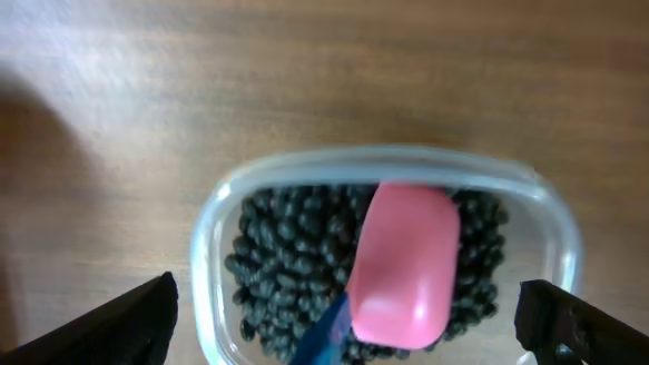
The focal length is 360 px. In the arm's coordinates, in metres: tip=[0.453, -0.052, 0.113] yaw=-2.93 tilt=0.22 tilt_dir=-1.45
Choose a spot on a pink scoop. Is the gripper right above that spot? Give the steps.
Pink scoop: pixel (403, 265)
Going straight down, the gripper lands at: (350, 216)
Gap right in the picture: about 0.022 m
Gap up in the picture: about -0.017 m
Picture right, in the arm's axes = (cos(yaw), sin(yaw)) = (cos(-2.93), sin(-2.93)) = (-0.978, -0.210)
Picture up, in the arm's axes = (-sin(yaw), cos(yaw)) = (0.210, -0.978)
Move = gap right * picture right + gap up * picture up = 0.022 * (-0.978, -0.210) + (-0.017) * (0.210, -0.978) = (-0.025, 0.012) m
Target = tip + move = (0.453, -0.052) + (-0.025, 0.012) = (0.428, -0.040) m
Length of the move = sqrt((-0.025)^2 + 0.012^2) = 0.028 m
Lined up (within 0.02 m)? 0.028 >= 0.02, so no
